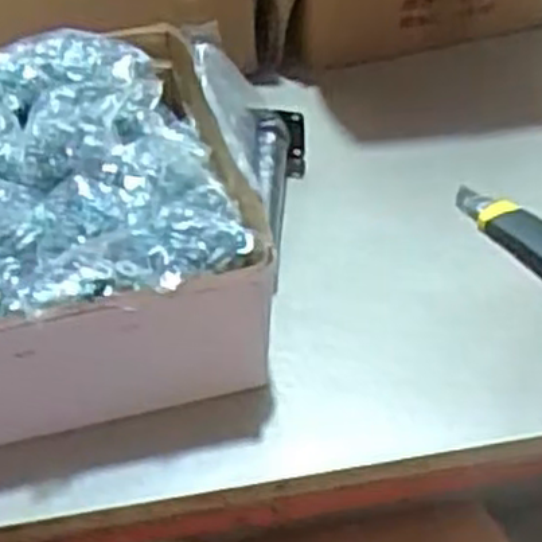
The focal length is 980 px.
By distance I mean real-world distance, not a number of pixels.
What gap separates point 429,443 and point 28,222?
11.12 inches

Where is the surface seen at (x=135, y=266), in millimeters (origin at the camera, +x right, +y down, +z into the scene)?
(-81, -2, 579)

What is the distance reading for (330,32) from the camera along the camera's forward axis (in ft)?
2.882

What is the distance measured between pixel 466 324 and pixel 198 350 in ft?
0.640

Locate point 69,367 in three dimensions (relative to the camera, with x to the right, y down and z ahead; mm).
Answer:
(-119, 57, 570)

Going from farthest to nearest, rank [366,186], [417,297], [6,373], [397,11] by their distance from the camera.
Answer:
[397,11], [366,186], [417,297], [6,373]

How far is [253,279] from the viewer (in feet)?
1.870

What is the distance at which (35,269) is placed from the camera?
0.580 meters

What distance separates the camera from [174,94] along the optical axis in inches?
29.86

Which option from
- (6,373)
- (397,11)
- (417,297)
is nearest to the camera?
(6,373)

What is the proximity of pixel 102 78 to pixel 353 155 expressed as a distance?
0.229m

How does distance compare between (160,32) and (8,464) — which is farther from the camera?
(160,32)

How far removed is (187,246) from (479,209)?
0.263 m

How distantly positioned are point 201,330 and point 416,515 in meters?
0.201

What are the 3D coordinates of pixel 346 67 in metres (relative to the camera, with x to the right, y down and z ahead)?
(0.067, -0.182, 0.882)

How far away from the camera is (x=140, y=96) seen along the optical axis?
699mm

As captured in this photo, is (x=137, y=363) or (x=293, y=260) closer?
(x=137, y=363)

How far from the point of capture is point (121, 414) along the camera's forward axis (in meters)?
0.614

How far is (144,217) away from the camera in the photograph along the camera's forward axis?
0.593m

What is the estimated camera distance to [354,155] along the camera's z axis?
0.800 metres

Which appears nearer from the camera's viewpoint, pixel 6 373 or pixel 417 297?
pixel 6 373

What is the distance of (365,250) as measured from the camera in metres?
0.717

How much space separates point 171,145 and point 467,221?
23.1cm
